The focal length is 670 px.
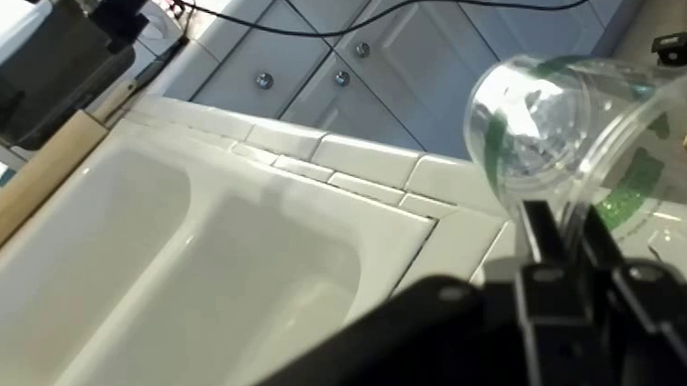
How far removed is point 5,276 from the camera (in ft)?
3.43

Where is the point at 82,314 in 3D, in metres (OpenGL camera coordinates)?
(-0.392, -0.183, -1.099)

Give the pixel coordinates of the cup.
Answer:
[630, 187]

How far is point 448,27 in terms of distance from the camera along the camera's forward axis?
1.49 meters

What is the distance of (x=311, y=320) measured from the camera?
84.1cm

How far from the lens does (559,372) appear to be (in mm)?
90

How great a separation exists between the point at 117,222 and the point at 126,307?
0.34 meters

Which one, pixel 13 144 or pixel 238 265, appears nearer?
pixel 238 265

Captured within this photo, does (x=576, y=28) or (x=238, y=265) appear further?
(x=576, y=28)

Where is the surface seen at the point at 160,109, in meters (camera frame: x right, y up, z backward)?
(-0.273, 0.127, -1.064)

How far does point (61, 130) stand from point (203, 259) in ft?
1.46

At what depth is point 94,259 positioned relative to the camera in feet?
3.56

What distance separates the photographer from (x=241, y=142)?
2.629 feet

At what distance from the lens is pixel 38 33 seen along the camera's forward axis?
1138mm

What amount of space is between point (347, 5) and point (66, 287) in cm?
70.2

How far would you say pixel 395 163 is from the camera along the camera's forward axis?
1.872 feet

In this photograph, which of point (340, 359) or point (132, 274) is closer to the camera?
point (340, 359)

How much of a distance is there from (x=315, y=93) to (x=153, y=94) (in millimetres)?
318
